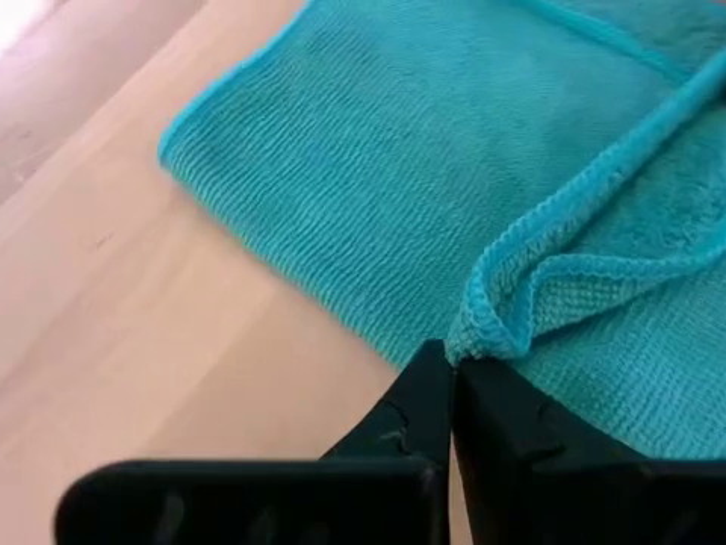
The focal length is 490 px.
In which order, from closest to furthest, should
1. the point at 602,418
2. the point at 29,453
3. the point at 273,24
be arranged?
the point at 602,418 → the point at 29,453 → the point at 273,24

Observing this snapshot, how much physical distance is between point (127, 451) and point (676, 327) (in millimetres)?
147

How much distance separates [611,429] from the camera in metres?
0.112

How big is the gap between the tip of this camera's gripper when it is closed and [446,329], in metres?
0.021

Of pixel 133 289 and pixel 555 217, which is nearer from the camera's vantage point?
pixel 555 217

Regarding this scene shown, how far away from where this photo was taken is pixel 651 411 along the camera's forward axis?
11.3 centimetres

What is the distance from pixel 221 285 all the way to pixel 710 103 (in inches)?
5.99

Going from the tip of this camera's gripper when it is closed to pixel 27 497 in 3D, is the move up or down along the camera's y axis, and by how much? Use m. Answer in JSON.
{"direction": "down", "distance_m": 0.040}

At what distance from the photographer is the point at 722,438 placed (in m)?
0.110

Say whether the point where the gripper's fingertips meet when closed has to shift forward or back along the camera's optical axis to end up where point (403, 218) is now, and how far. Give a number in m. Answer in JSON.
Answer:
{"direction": "forward", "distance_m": 0.033}

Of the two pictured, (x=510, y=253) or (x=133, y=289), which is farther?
(x=133, y=289)

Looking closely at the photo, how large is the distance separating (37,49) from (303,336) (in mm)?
144

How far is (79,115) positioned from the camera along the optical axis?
0.553ft

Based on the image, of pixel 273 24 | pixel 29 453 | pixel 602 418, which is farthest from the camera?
pixel 273 24

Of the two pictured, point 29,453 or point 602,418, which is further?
point 29,453

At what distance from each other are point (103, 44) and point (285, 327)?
12.3 centimetres

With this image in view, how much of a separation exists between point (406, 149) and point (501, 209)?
0.112ft

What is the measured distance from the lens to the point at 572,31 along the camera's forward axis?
154 mm

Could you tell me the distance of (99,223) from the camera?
156mm

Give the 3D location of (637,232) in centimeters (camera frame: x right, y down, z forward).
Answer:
(7.4, -1.1, 12.8)

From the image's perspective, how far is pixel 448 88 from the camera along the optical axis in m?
0.153

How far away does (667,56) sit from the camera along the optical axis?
5.70 inches

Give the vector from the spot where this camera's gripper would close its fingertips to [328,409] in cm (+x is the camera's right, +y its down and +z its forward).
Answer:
(-2.5, 1.6, 2.2)

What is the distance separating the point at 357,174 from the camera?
147 millimetres

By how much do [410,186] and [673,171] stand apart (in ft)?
0.244

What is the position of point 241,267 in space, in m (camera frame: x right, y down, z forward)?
(-0.035, -0.002, 0.146)

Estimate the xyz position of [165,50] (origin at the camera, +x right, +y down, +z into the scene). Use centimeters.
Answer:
(-6.8, -7.6, 17.2)
